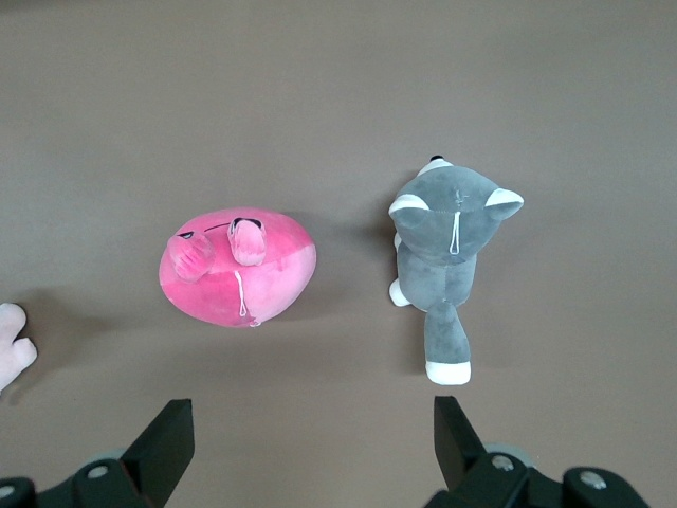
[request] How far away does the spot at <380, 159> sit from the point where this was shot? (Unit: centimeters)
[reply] It's roughly 57.8 cm from the lens.
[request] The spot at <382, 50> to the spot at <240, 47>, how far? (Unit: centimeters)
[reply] I'd say 19.8 cm.
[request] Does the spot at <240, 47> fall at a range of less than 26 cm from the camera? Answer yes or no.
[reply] no
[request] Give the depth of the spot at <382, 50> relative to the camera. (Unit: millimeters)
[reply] 569 mm or so.
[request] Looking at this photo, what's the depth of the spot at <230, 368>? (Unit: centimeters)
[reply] Maybe 59.5 cm.
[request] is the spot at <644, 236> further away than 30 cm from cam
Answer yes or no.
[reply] yes
